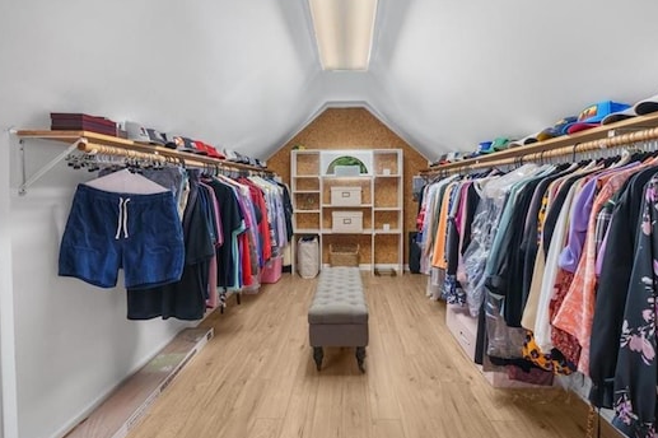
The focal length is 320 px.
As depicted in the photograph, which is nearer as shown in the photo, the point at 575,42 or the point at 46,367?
the point at 575,42

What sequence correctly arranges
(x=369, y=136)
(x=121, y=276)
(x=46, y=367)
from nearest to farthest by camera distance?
1. (x=46, y=367)
2. (x=121, y=276)
3. (x=369, y=136)

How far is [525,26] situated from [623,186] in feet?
3.04

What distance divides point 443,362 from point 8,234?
2600 mm

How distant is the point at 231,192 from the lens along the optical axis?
7.84 ft

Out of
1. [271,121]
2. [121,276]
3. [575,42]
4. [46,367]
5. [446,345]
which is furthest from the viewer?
[271,121]

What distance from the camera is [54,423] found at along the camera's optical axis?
1.73m

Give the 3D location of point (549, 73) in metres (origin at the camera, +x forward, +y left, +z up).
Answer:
(1.57, -1.16, 0.77)

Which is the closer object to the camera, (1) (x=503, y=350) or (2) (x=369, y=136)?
(1) (x=503, y=350)

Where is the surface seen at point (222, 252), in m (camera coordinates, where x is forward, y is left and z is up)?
(2.41, 0.76, -0.23)

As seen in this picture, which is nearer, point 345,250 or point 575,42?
point 575,42

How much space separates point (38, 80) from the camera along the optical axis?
55.2 inches

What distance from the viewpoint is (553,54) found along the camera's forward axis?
1.44 m

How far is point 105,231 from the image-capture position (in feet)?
5.53

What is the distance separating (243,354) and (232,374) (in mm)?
282

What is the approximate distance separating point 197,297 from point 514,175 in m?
2.00

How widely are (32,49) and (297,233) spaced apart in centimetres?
416

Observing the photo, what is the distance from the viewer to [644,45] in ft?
3.61

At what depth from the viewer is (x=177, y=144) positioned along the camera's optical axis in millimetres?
2243

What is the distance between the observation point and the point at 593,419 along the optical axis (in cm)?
114

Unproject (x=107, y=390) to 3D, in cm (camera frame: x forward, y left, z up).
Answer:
(208, 131, -101)

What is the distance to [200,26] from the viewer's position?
173cm

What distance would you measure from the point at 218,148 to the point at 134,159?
1.45 m
